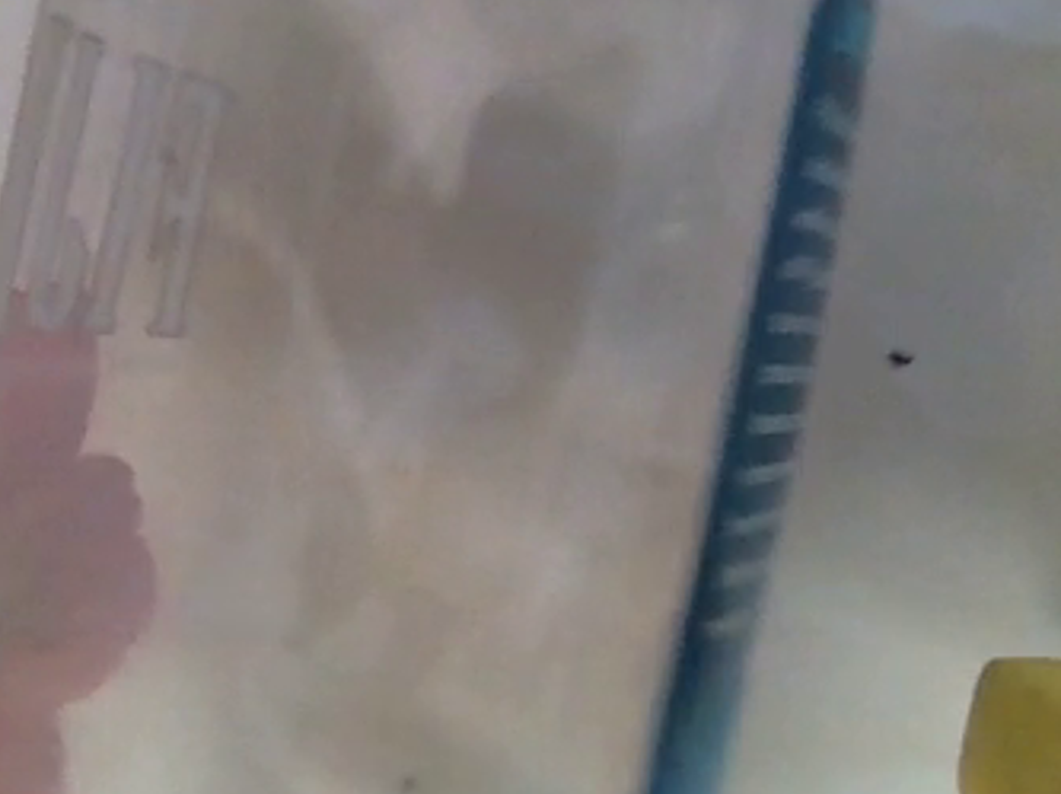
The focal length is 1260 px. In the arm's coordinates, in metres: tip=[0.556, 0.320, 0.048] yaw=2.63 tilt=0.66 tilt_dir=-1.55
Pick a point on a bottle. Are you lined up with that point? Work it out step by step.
Bottle: pixel (393, 365)
Where the gripper would land if it went straight down: (535, 648)
Gap right in the image ≈ -0.014 m
Gap up in the image ≈ 0.028 m
Image right, in the arm's axes = (cos(yaw), sin(yaw)) = (cos(2.63), sin(2.63)) = (-0.872, 0.490)
Image up, in the arm's axes = (-sin(yaw), cos(yaw)) = (-0.490, -0.872)
Move = gap right × image right + gap up × image up = -0.014 × (-0.872, 0.490) + 0.028 × (-0.490, -0.872) = (-0.002, -0.031) m
Target = tip + move = (0.556, 0.320) + (-0.002, -0.031) = (0.554, 0.289) m
Distance to move = √((-0.002)² + (-0.031)²) = 0.031 m
Lined up (within 0.02 m)? 0.031 ≥ 0.02, so no
